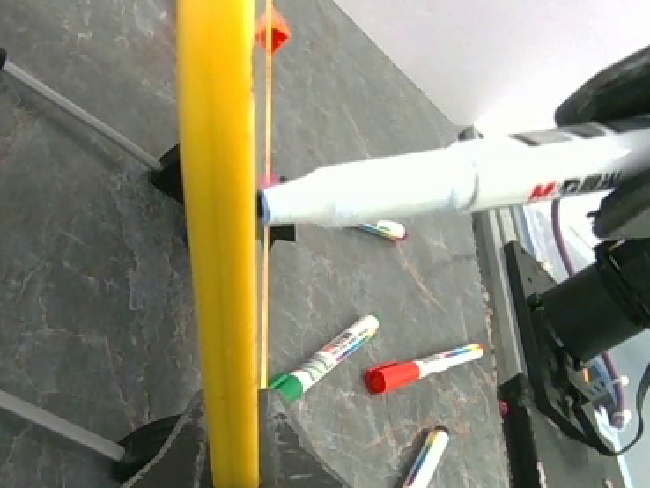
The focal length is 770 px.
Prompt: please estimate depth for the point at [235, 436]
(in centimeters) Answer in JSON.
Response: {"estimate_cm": 8.5}

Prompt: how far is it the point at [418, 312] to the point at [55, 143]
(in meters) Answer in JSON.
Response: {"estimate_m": 0.250}

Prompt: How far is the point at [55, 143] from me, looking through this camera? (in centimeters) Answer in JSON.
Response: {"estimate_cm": 30.6}

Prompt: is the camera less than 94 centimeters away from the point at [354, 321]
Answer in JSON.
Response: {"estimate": true}

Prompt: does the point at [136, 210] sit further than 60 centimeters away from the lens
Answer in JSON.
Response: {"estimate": false}

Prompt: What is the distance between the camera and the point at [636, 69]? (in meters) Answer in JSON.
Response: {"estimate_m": 0.117}

